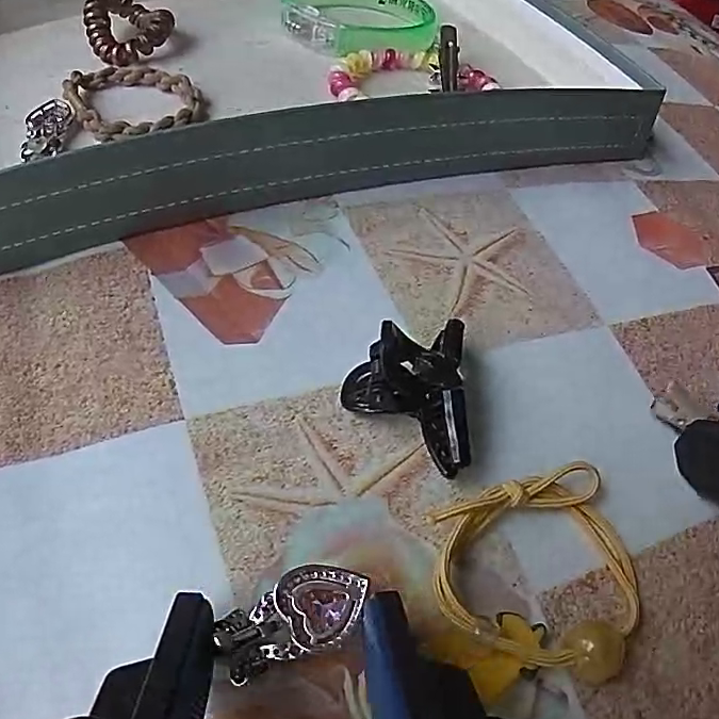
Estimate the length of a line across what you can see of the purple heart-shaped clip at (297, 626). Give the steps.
True span ≈ 1.7 cm
Edges: (279, 579), (309, 658)
Apparent span = √((309 - 279)² + (658 - 579)²) = 85 px
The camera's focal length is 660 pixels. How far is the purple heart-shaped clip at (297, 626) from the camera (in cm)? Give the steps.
Distance from the camera = focal length · true span / apparent span = 660 · 1.7 / 85 = 13.2 cm
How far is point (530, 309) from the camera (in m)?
0.183
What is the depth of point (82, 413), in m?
0.159
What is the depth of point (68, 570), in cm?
13.8
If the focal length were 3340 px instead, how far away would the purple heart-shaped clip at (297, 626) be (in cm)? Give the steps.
Distance from the camera = focal length · true span / apparent span = 3340 · 1.7 / 85 = 66.8 cm
